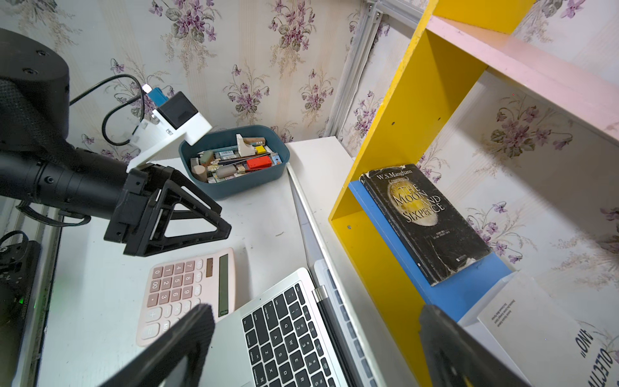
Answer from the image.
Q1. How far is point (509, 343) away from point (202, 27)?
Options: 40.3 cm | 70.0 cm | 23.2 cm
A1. 70.0 cm

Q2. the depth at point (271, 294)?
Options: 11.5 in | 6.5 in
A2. 11.5 in

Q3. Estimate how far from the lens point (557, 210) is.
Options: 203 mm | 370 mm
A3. 370 mm

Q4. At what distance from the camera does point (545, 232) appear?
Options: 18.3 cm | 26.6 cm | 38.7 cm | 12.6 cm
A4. 38.7 cm

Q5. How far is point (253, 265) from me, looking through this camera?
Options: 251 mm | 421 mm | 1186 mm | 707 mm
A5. 421 mm

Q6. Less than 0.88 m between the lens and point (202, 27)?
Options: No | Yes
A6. Yes

